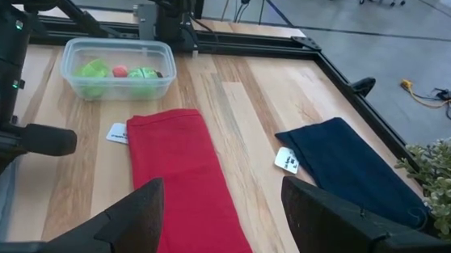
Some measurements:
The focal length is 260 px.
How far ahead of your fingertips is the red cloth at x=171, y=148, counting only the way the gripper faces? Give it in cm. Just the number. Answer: 24.6
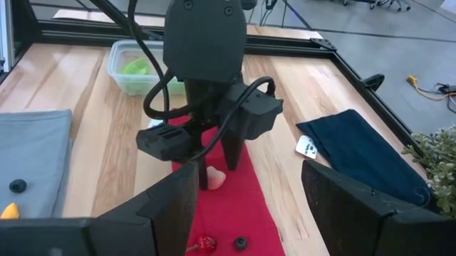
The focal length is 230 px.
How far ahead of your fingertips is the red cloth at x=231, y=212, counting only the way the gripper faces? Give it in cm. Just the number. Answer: 14.2
